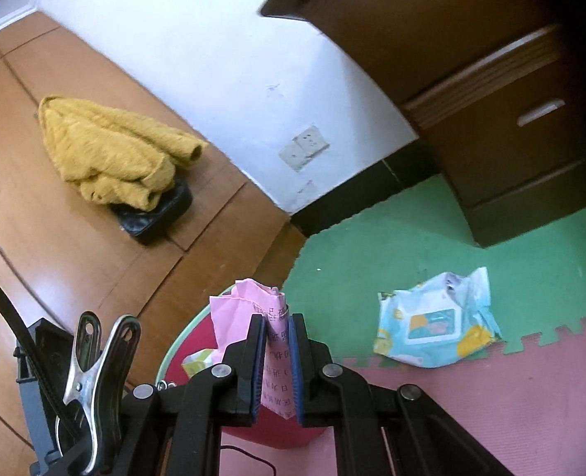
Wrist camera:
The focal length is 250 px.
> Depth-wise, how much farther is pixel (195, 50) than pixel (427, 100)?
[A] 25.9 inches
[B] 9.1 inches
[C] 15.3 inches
[C]
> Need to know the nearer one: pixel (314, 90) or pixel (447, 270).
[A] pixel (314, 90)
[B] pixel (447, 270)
[B]
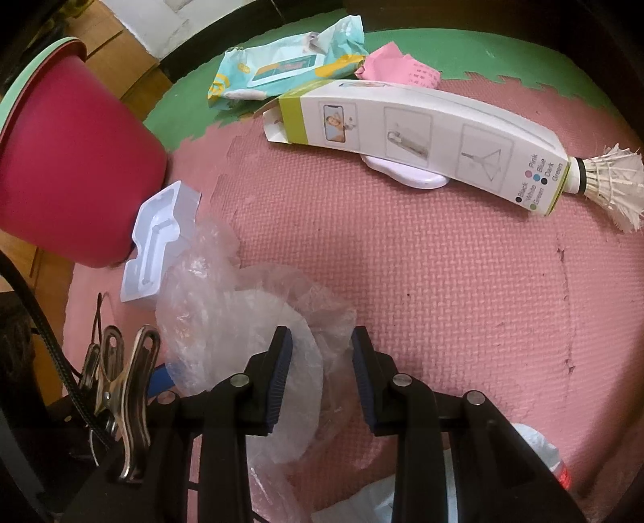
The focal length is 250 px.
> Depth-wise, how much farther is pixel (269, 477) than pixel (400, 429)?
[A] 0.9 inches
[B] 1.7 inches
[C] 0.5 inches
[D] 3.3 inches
[B]
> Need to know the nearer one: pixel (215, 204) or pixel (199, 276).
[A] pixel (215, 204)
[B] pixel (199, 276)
[B]
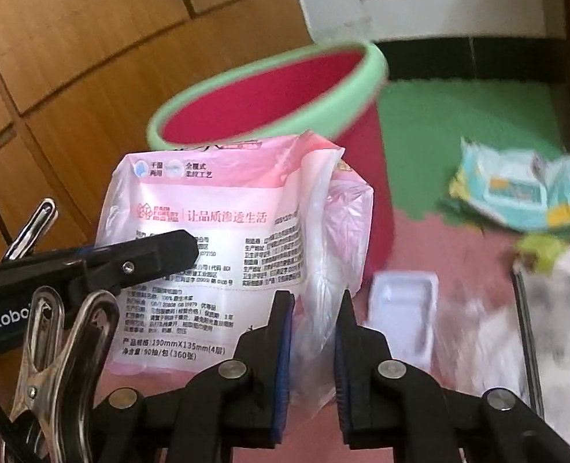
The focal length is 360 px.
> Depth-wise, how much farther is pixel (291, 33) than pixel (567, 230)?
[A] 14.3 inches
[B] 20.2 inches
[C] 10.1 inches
[B]
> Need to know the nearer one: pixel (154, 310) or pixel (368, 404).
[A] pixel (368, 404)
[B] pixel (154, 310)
[A]
